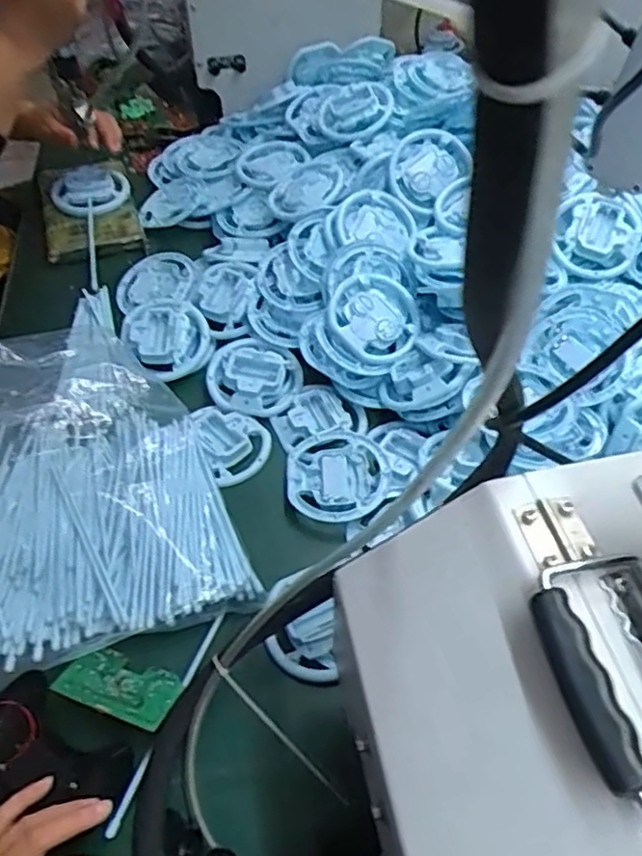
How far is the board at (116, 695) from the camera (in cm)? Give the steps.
Opposite edges: (68, 664), (171, 706)
Real size ≈ 8.8 cm
Apparent size = √((171 − 68)² + (706 − 664)²) = 111 px
Focal length ≈ 670 px
Depth = focal length × real size / apparent size = 670 × 8.8 / 111 = 53.1 cm
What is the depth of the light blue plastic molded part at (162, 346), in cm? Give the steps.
Opposite edges: (121, 339), (214, 339)
Real size ≈ 10.8 cm
Apparent size = 214 − 121 = 93 px
Depth = focal length × real size / apparent size = 670 × 10.8 / 93 = 77.8 cm
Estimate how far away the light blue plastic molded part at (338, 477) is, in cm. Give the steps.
Opposite edges: (286, 476), (390, 476)
Real size ≈ 10.3 cm
Apparent size = 390 − 286 = 104 px
Depth = focal length × real size / apparent size = 670 × 10.3 / 104 = 66.4 cm
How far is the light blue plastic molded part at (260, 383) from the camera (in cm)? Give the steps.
Opposite edges: (205, 377), (303, 377)
Real size ≈ 10.9 cm
Apparent size = 303 − 205 = 98 px
Depth = focal length × real size / apparent size = 670 × 10.9 / 98 = 74.5 cm
